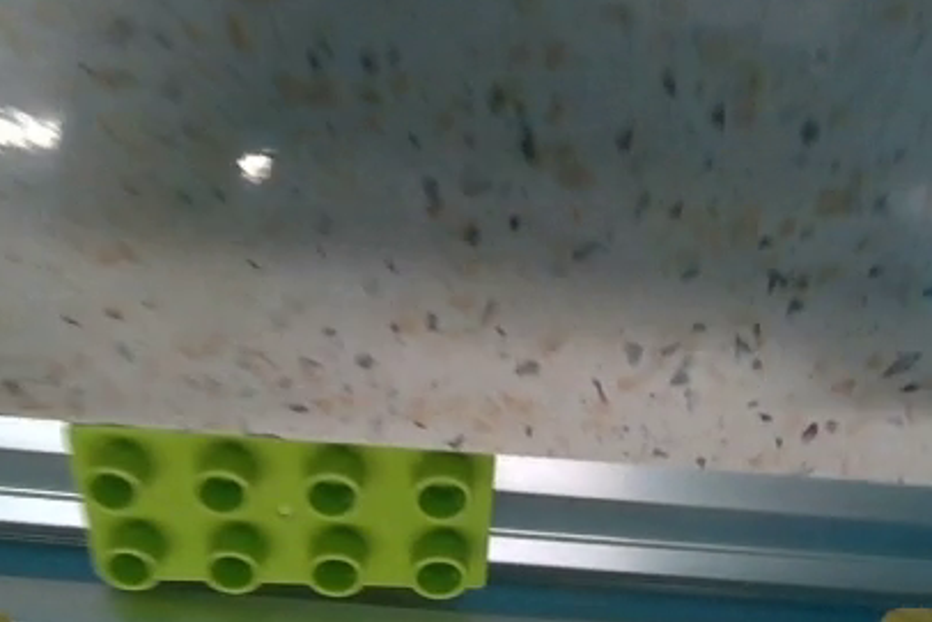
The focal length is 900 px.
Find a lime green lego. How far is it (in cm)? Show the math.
Location: (235, 515)
Edge pixels: (85, 506), (486, 523)
Apparent size = √((486 − 85)² + (523 − 506)²) = 401 px
Physical size ≈ 6.0 cm
Distance = focal length × physical size / apparent size = 900 × 6.0 / 401 = 13.5 cm
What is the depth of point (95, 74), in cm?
9.5
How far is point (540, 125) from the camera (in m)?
0.098
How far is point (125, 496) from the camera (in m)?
0.133
